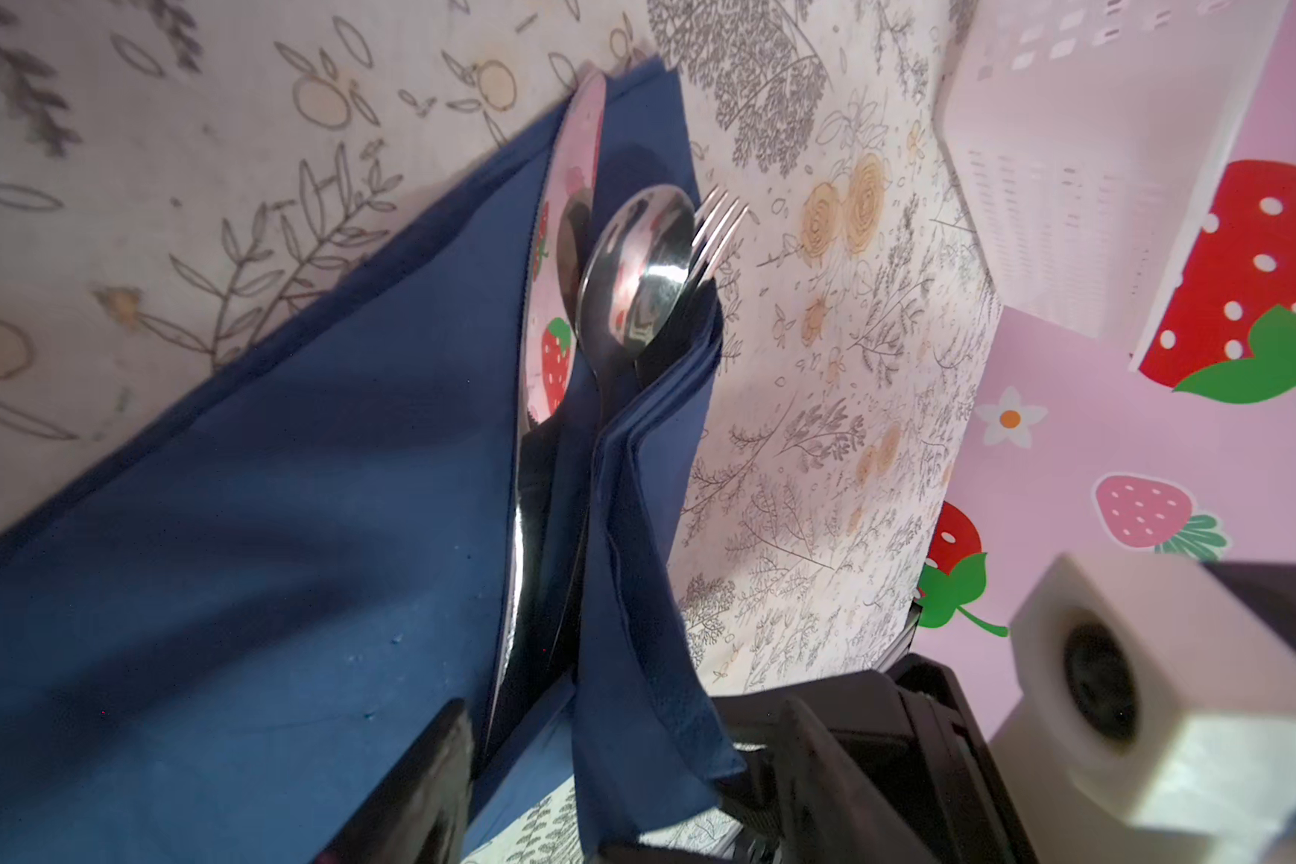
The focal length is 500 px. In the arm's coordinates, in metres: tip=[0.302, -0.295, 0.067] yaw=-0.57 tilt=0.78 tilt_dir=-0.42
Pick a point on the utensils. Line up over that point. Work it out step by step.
Utensils: at (630, 294)
Where the gripper would land: (477, 594)
Error right in the picture ≈ 0.041 m
Error up in the picture ≈ 0.068 m
Picture right, in the arm's axes = (cos(yaw), sin(yaw)) = (cos(-0.57), sin(-0.57)) = (0.842, -0.540)
Picture up, in the arm's axes = (-sin(yaw), cos(yaw)) = (0.540, 0.842)
Move = error right × picture right + error up × picture up = 0.041 × (0.842, -0.540) + 0.068 × (0.540, 0.842) = (0.071, 0.035) m
Goal = tip + move = (0.302, -0.295) + (0.071, 0.035) = (0.373, -0.260) m
Distance to move = √(0.071² + 0.035²) = 0.079 m
Lined up before moving (within 0.02 m)? 0.079 ≥ 0.02, so no
